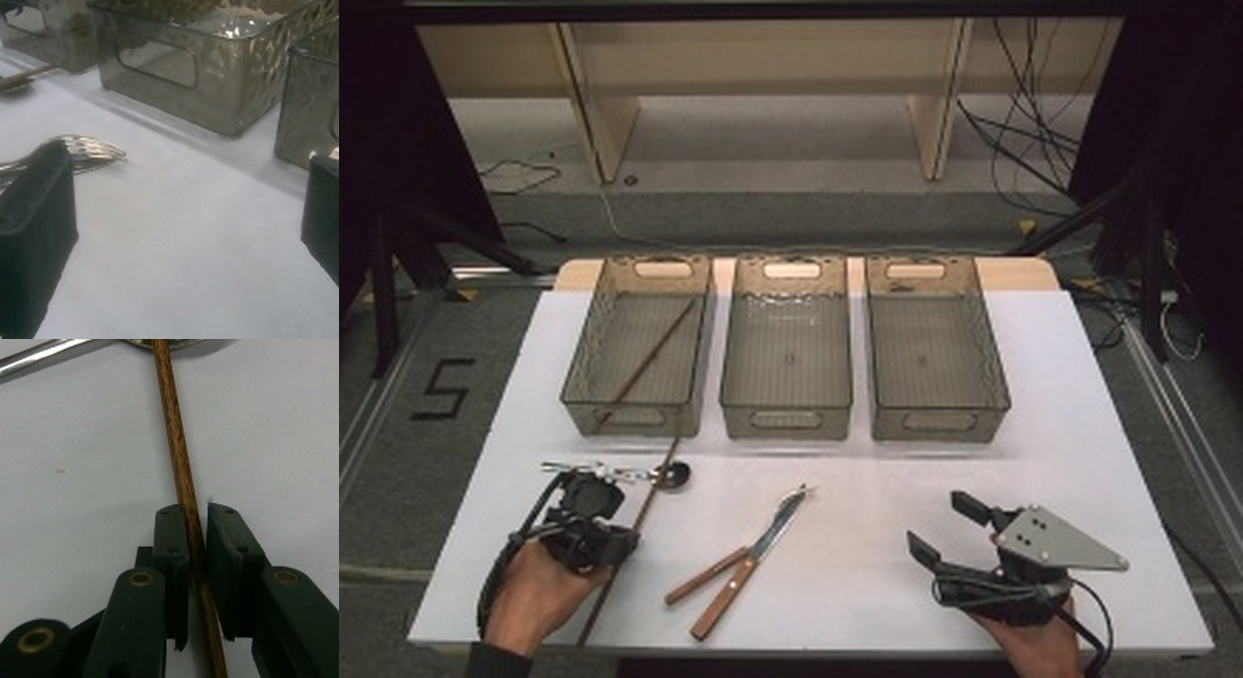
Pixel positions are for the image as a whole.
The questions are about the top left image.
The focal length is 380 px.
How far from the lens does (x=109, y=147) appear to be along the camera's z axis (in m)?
0.28

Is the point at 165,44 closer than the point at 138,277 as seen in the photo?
No

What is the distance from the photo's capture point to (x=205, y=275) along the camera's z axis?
19.4 cm

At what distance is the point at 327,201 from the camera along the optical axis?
0.300 feet

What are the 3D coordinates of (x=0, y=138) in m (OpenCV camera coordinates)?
(-0.133, -0.024, 0.294)

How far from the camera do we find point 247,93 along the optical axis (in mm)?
266

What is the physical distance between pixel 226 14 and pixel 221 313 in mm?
410

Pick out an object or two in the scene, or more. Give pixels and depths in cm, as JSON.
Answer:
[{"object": "fork", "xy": [82, 152], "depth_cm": 26.9}]

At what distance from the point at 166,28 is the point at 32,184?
0.21 metres

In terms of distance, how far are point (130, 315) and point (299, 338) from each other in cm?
7.5

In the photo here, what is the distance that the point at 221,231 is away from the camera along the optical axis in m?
0.22

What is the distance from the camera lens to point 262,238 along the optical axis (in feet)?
0.70

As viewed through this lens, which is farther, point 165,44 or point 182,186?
point 165,44

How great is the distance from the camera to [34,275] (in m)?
0.07

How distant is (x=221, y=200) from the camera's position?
0.24 metres

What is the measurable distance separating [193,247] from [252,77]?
0.13 m

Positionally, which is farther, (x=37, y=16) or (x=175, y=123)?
(x=37, y=16)

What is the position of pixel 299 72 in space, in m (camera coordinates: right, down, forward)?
(0.074, -0.055, 0.217)
